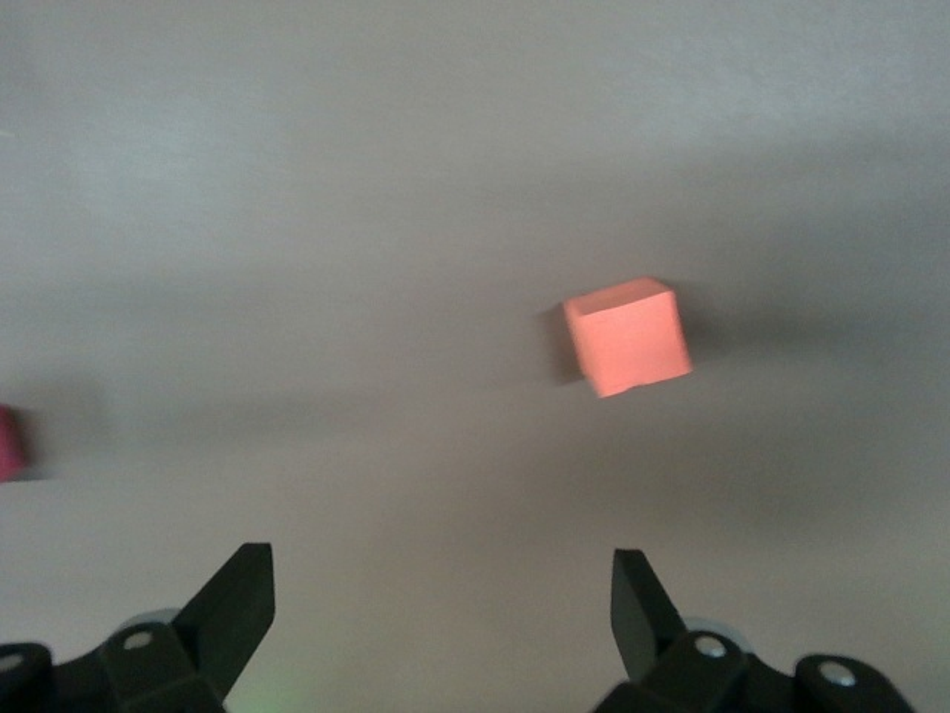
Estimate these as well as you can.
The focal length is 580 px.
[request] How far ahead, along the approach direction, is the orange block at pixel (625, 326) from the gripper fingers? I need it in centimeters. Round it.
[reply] 22
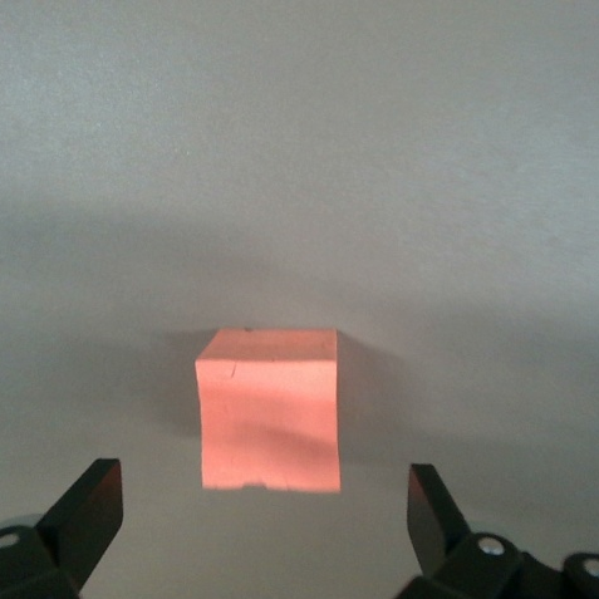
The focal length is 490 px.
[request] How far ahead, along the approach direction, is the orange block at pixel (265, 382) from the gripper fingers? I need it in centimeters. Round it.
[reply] 4
